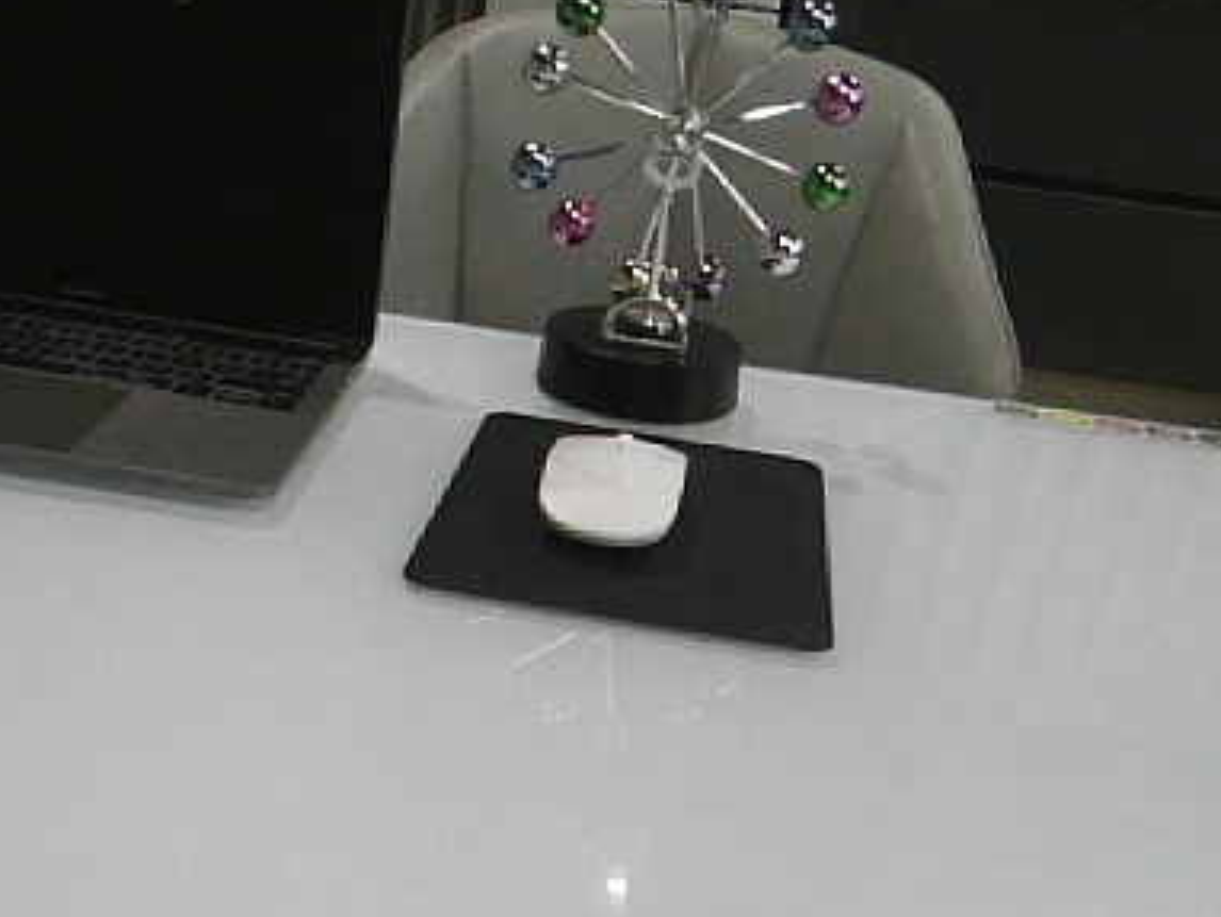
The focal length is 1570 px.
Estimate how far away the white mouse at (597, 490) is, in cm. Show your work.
True span ~ 5.8 cm
Endpoints: (541, 490), (682, 490)
Apparent span = 682 - 541 = 141 px
Depth = focal length * true span / apparent span = 1570 * 5.8 / 141 = 64.6 cm
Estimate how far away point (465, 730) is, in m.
0.501
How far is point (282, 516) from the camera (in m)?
0.632
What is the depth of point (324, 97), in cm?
78.0
